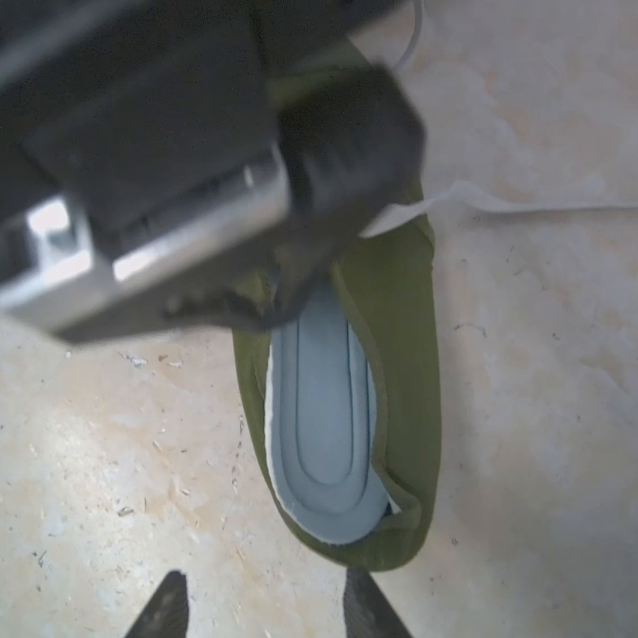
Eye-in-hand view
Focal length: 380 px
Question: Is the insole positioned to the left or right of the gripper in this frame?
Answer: right

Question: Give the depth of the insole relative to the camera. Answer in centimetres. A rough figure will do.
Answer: 17cm

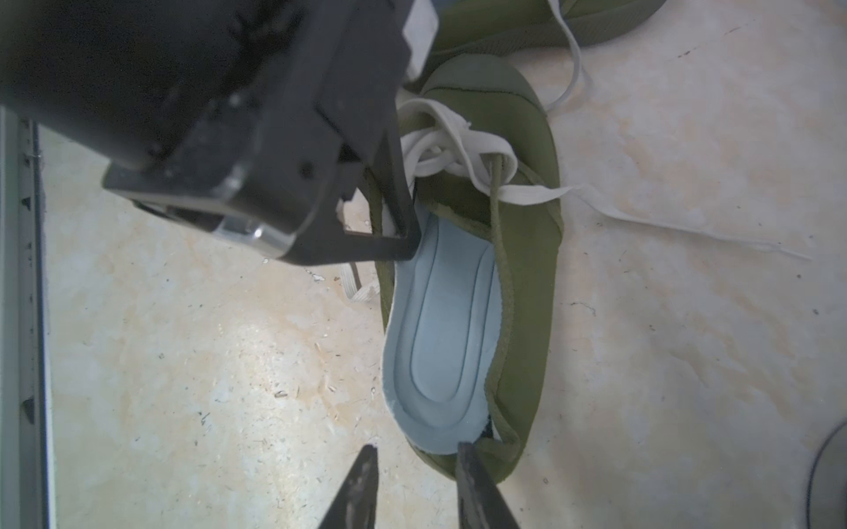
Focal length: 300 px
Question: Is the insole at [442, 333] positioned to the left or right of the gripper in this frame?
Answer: right

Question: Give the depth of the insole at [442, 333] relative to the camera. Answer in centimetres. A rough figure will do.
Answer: 16cm

